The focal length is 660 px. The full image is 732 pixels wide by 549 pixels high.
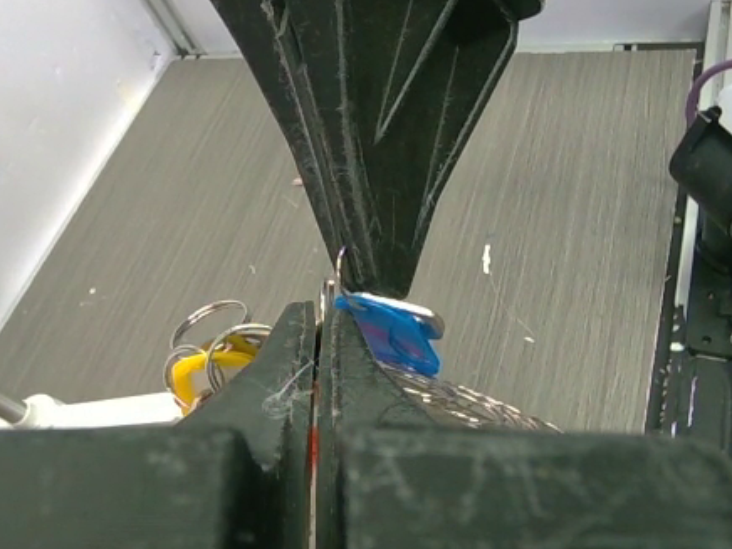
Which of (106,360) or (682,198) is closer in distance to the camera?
(682,198)

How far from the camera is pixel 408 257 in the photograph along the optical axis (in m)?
0.158

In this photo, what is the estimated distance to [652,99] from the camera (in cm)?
66.5

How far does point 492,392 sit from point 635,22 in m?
0.466

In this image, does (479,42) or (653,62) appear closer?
(479,42)

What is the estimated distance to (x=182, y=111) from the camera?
34.98 inches

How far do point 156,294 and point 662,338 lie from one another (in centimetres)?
50.4

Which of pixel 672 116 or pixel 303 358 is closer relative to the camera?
pixel 303 358

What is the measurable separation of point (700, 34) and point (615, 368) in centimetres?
43.1

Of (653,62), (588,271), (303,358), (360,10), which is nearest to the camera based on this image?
(303,358)

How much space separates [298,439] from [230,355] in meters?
0.079

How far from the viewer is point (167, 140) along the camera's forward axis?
86.7cm

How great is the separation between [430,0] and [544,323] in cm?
45.0

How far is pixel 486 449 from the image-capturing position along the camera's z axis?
0.036 m

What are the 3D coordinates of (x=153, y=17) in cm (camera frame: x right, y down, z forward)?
(-31.7, -38.4, 94.4)

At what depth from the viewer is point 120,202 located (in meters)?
0.827

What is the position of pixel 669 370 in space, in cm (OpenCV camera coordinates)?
(23.2, 7.3, 52.1)

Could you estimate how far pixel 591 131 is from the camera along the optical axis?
2.182 ft

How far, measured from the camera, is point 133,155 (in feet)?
2.855

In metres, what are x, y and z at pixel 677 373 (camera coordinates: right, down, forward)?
(0.237, 0.075, 0.520)

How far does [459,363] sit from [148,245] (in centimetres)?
40.4

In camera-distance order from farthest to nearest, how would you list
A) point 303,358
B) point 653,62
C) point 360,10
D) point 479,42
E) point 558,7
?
point 558,7 → point 653,62 → point 479,42 → point 360,10 → point 303,358

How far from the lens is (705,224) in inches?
21.01
